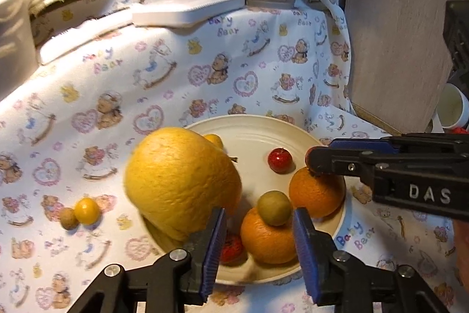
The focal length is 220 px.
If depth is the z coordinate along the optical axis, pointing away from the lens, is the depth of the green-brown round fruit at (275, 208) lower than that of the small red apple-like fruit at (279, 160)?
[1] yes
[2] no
[1] yes
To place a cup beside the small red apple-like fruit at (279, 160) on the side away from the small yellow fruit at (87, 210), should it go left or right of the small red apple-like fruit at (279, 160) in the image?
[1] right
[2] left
[1] right
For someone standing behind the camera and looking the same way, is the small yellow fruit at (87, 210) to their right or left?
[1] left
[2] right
[1] left
